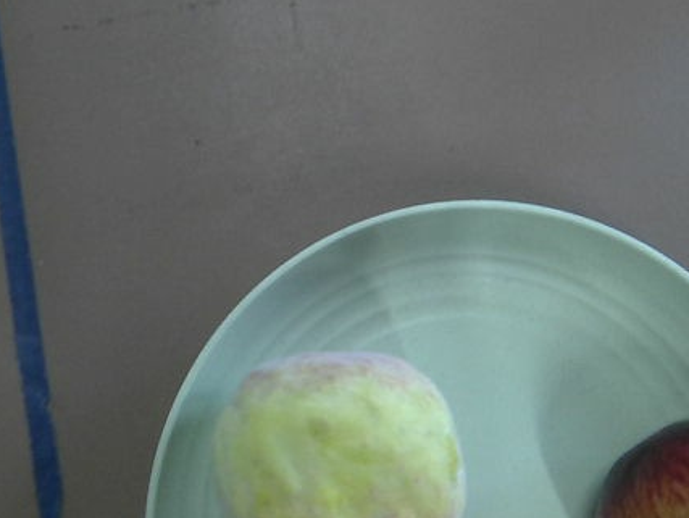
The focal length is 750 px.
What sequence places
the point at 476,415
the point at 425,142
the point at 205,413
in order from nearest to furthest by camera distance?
the point at 205,413 → the point at 476,415 → the point at 425,142

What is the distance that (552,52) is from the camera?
0.305 m

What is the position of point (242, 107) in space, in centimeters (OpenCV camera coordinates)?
(-4.1, -6.1, 29.5)

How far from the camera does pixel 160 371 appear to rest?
0.280 m

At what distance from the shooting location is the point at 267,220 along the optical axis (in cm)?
29.0

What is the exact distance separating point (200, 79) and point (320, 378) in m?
0.135

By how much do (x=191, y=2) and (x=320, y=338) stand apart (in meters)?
0.147

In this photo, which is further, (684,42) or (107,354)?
(684,42)

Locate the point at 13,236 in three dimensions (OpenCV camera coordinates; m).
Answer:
(-0.128, -0.009, 0.283)

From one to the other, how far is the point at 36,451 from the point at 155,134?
0.422ft

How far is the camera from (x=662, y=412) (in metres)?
0.271

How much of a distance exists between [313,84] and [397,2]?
0.161 ft

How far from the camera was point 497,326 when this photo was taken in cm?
27.7

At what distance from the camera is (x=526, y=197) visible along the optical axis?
296mm

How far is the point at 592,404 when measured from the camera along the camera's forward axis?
27.5cm

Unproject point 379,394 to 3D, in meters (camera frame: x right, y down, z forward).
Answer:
(0.011, 0.042, 0.231)

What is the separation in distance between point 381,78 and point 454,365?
0.117m

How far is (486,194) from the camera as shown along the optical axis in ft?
0.970

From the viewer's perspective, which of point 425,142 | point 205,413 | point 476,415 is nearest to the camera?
point 205,413

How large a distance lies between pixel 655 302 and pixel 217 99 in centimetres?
18.0

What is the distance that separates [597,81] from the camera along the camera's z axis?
304 mm

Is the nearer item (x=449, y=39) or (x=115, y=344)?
(x=115, y=344)
